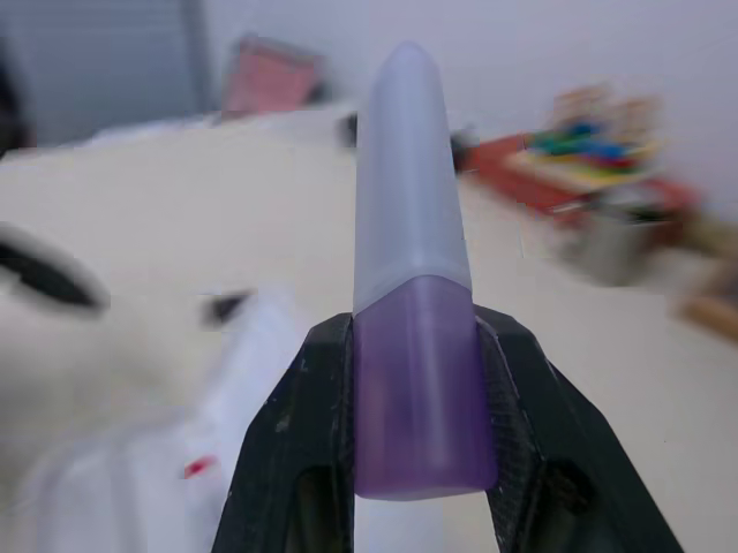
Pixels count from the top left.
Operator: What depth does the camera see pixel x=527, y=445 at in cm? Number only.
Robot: 6.1
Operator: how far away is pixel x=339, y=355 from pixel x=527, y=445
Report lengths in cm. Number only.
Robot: 3.2
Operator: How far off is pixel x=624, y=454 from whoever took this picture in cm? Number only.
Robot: 6.0
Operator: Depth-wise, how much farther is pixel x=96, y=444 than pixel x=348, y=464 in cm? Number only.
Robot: 21.6
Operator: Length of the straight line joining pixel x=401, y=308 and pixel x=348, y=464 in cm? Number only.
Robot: 3.1
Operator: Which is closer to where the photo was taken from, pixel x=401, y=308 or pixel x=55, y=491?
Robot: pixel x=401, y=308
